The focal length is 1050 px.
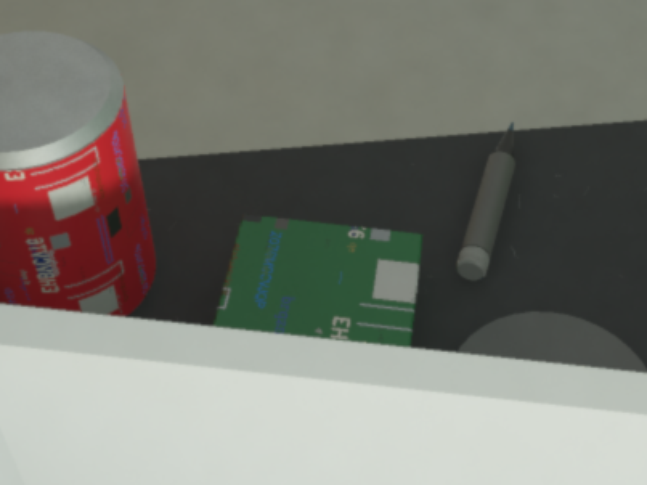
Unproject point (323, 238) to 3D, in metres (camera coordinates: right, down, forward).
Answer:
(0.000, -0.002, 0.449)

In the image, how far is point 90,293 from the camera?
0.425 meters

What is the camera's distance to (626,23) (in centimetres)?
176.2

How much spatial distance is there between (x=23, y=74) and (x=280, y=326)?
0.136 metres

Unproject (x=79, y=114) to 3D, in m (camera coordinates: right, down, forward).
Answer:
(-0.086, -0.045, 0.377)

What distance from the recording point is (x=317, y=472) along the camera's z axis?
0.334m

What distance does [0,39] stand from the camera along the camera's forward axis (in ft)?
1.325

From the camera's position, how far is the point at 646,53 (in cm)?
171.0

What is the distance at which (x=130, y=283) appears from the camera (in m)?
0.440

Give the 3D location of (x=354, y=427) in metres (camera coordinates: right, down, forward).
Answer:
(0.009, 0.055, 0.311)

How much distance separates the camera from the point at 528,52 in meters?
1.710

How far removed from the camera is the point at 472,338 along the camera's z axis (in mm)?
444

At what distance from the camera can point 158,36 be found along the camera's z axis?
1.730 m
